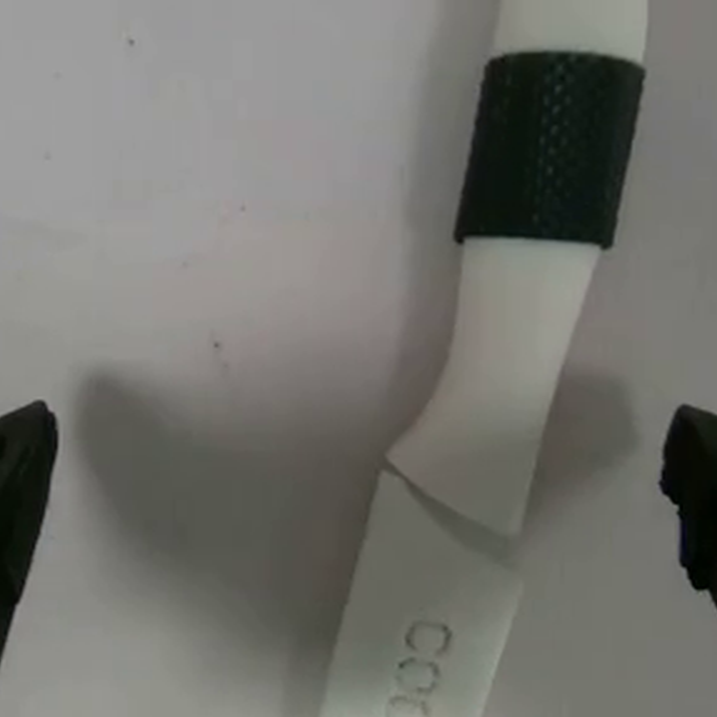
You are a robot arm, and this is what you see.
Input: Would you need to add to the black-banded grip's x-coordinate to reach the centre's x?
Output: No.
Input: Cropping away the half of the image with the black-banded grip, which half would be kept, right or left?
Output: Left.
